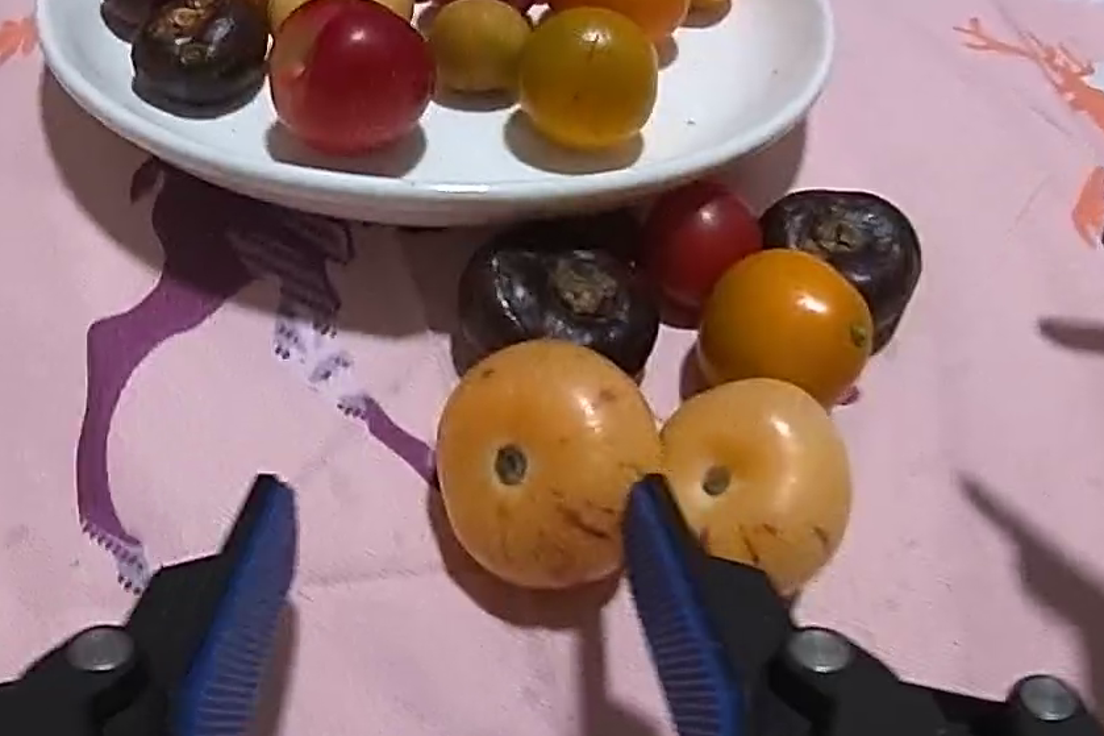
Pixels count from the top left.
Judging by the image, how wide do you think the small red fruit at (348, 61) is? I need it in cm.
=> 4.0
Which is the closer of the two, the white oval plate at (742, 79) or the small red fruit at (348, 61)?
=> small red fruit
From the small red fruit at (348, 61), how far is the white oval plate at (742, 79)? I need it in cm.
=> 12.9
